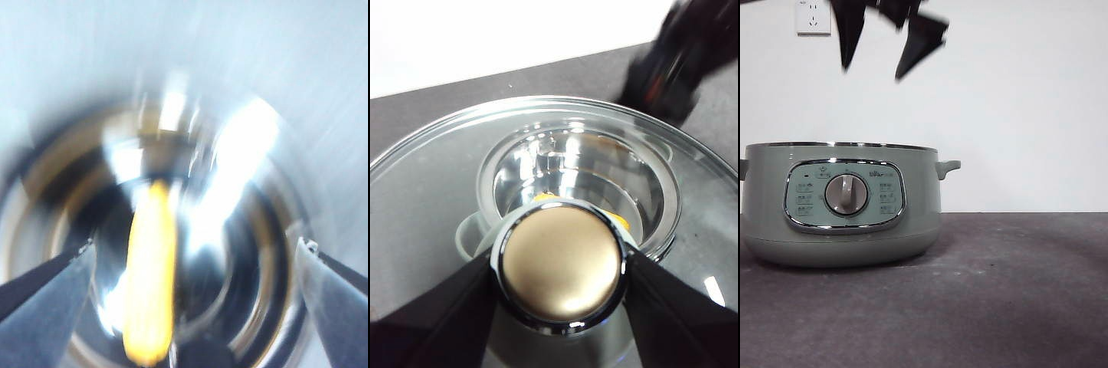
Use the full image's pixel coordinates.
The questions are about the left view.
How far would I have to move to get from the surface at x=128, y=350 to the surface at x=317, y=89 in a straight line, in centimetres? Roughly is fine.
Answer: About 34 cm
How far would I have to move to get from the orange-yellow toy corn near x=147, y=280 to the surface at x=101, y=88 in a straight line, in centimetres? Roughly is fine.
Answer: About 23 cm
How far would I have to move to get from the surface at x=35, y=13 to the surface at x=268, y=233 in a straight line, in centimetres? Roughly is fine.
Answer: About 38 cm
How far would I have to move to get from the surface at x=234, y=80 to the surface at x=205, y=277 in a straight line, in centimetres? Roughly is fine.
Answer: About 23 cm
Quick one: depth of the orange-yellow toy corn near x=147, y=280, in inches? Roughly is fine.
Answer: About 11 in
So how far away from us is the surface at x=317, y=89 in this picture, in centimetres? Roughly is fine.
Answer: About 40 cm
